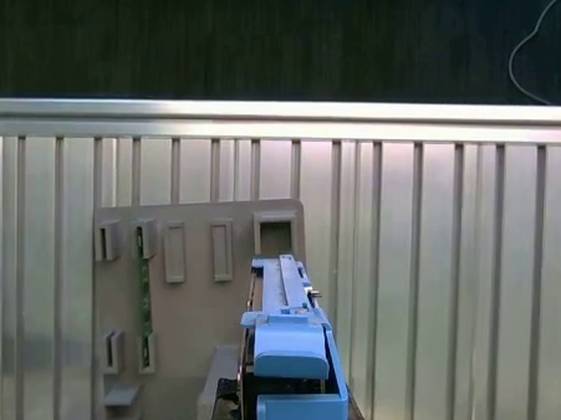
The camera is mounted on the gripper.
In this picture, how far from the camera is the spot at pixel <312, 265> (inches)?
19.4 in

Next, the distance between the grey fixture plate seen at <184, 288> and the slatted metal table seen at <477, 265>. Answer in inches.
11.4 in

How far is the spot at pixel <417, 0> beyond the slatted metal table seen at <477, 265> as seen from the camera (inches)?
32.1 in

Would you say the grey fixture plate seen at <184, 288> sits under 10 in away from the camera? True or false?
False

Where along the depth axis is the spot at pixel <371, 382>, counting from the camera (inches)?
19.8 in

